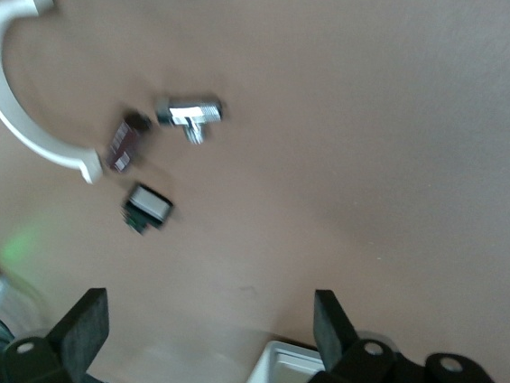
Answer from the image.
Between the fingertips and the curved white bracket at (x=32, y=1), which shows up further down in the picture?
the fingertips
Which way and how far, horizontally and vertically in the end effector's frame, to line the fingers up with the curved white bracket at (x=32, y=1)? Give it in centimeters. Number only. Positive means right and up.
[-15.1, 19.2]
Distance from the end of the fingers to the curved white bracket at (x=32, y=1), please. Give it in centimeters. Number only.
27.7
